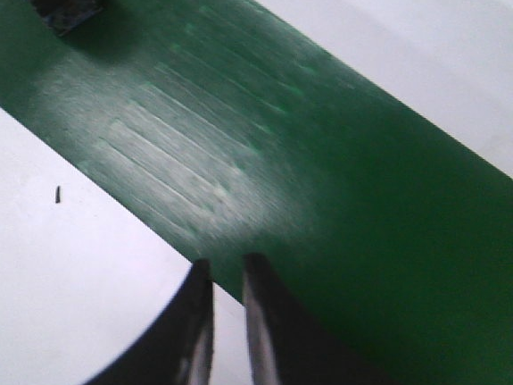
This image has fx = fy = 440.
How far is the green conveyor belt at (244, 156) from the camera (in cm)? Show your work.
Physical size ≈ 14.2 cm
Endpoints: (180, 250), (320, 48)
Size in pixels = √((320 - 180)² + (250 - 48)²) = 246 px
Distance = focal length × physical size / size in pixels = 440 × 14.2 / 246 = 25.4 cm
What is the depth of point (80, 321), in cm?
31.1
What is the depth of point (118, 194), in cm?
25.1
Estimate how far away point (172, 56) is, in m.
0.264
